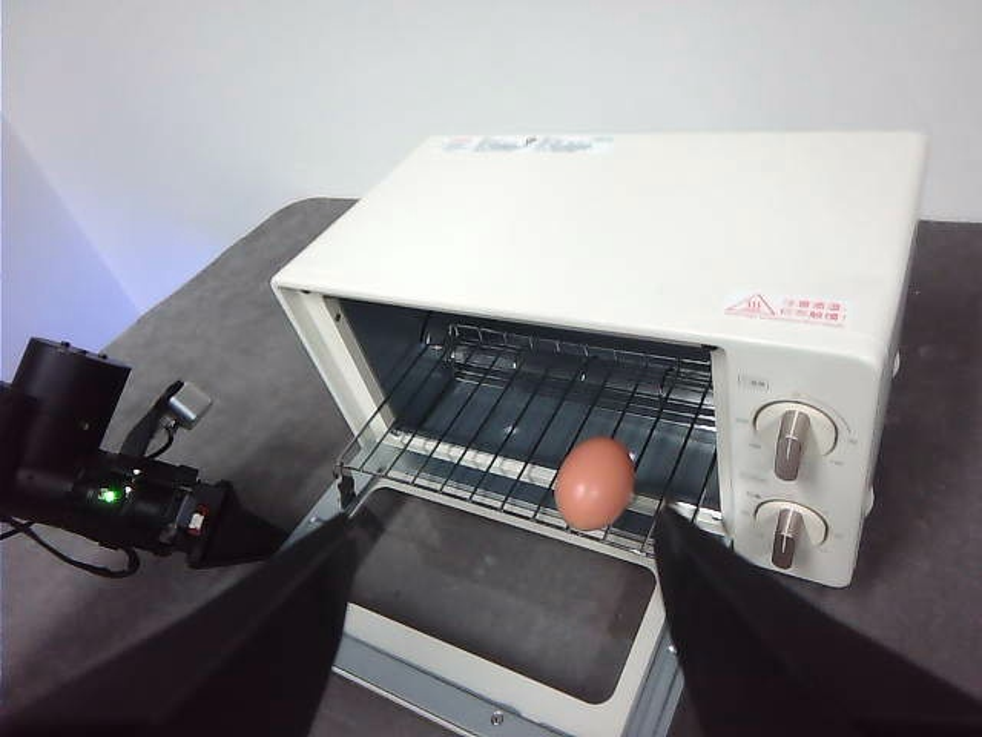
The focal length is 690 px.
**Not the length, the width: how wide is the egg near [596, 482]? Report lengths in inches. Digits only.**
1.8

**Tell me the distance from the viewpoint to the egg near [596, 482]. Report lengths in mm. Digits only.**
393

